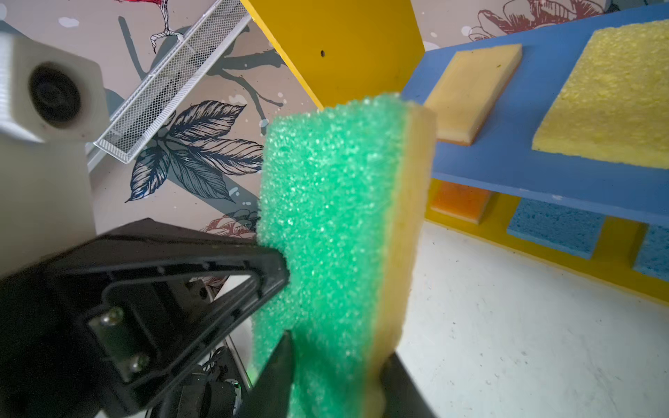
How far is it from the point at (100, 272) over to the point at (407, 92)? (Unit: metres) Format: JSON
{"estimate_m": 0.373}

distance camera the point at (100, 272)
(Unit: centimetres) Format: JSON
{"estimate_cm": 8.5}

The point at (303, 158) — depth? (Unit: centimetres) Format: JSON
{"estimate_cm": 8.7}

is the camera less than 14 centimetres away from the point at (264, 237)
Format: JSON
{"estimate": true}

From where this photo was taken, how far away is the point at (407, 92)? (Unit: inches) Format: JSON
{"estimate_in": 13.7}

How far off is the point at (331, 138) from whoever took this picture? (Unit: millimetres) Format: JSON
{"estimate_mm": 75}

